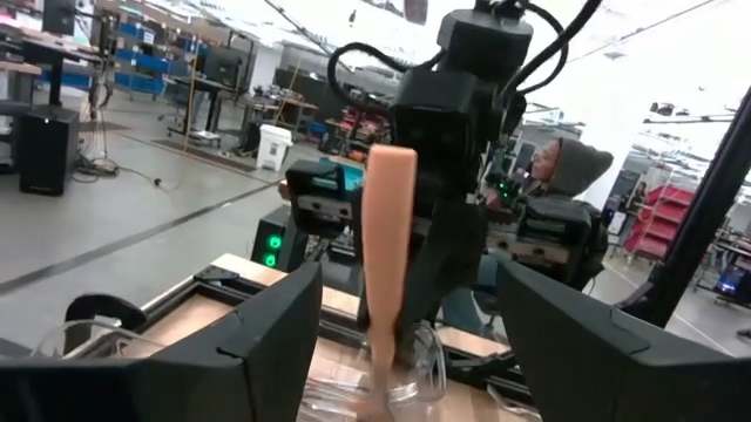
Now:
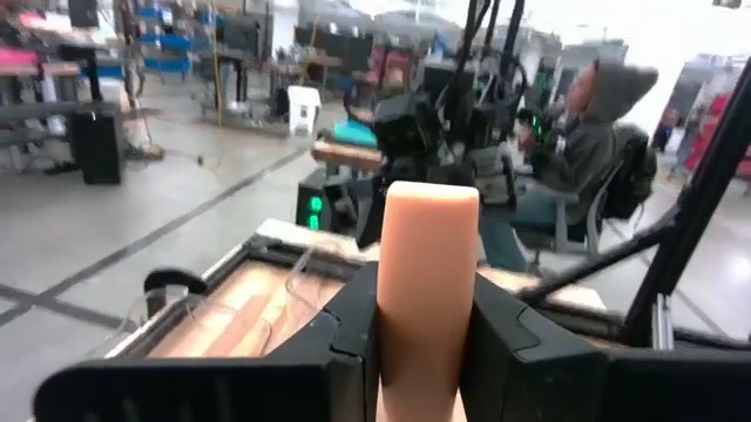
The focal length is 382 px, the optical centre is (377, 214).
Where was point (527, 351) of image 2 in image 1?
on the gripper
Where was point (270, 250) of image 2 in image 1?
[224, 285]
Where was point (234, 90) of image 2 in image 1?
[205, 118]
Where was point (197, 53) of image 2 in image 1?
[173, 76]
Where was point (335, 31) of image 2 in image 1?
[314, 78]
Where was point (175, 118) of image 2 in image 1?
[137, 137]
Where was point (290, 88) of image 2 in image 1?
[263, 125]
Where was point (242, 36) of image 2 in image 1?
[222, 68]
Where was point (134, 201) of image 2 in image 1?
[74, 215]
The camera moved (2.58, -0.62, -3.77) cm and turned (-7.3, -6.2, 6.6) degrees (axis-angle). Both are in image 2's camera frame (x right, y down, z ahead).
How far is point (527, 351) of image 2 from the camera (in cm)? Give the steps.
Match in image 1: it moves with the camera, so can't triangulate
Estimated depth ≈ 6.0 cm
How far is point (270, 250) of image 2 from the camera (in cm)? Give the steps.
Match in image 1: (224, 285)
Lens distortion: small
Without the rotation = (224, 285) rotated by (7.3, 6.2, -6.6) degrees = (278, 248)
Parallax in x = 278 − 270 = 8 px, too small to triangulate
Estimated depth ≈ 77.1 cm
